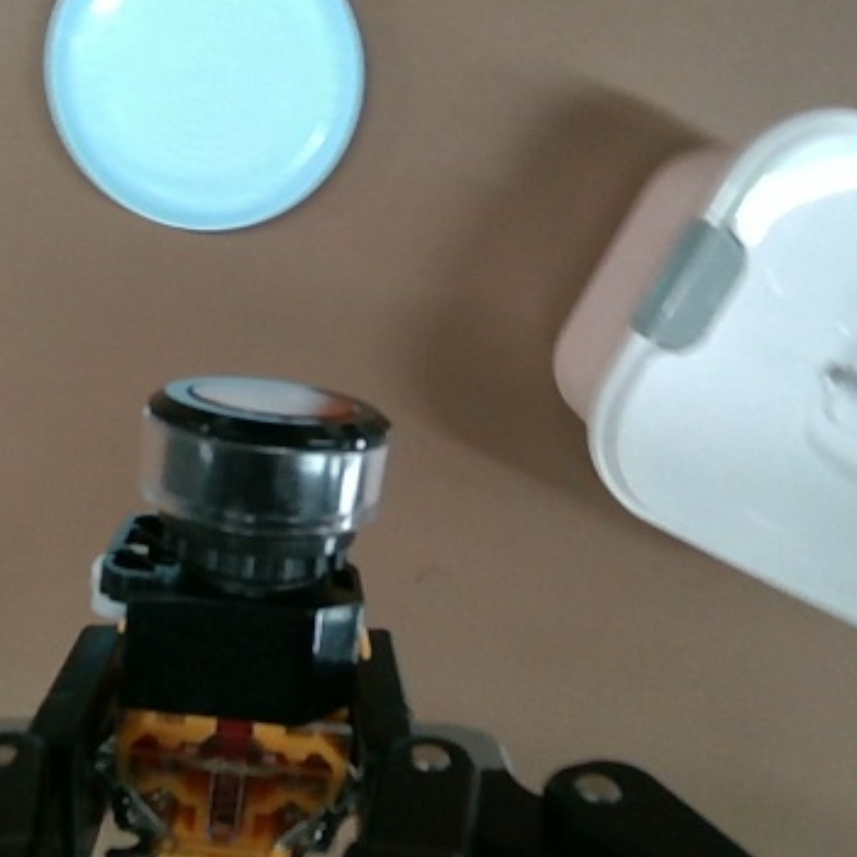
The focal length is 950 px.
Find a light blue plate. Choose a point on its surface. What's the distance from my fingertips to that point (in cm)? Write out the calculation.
Where the fingertips would meet: at (234, 712), depth ≈ 16.4 cm
Light blue plate: at (201, 32), depth ≈ 57.1 cm
Forward = object depth - fingertip depth = 57.1 - 16.4 = 40.7 cm
Right of the fingertips ≈ -4.5 cm
Down from the fingertips ≈ -25.7 cm
Distance = √(forward² + right² + down²) = √(40.7² + (-4.5)² + (-25.7)²) = 48.3 cm
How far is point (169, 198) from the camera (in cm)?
59.0
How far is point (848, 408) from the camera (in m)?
0.514
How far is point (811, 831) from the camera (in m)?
0.787
